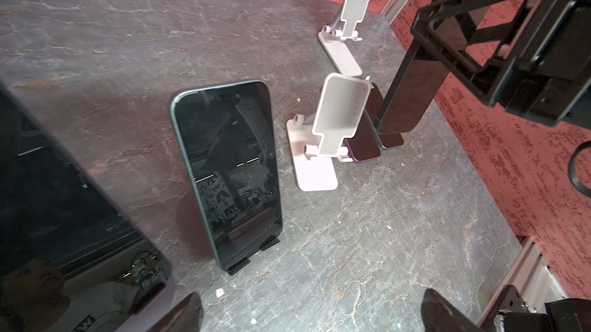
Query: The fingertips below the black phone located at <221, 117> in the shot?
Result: Yes.
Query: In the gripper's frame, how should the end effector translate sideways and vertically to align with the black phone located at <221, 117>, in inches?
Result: To center the black phone located at <221, 117> on the tool axis, the gripper moves 2.4 inches to the left and 2.1 inches up.
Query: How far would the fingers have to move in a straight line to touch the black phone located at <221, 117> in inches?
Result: The black phone located at <221, 117> is 4.6 inches away.
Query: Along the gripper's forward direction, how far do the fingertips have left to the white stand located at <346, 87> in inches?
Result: Approx. 8.0 inches.
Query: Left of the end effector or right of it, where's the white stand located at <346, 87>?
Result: Right, no doubt.
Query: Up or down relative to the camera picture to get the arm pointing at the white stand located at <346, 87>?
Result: Up.
